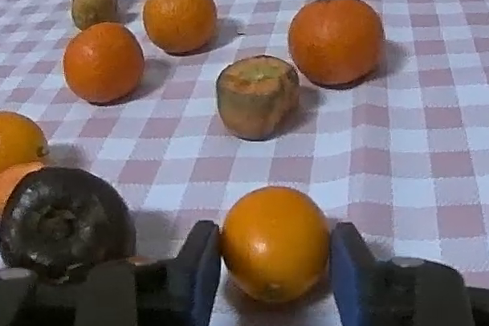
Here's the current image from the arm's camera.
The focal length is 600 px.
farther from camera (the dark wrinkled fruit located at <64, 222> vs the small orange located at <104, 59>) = The small orange
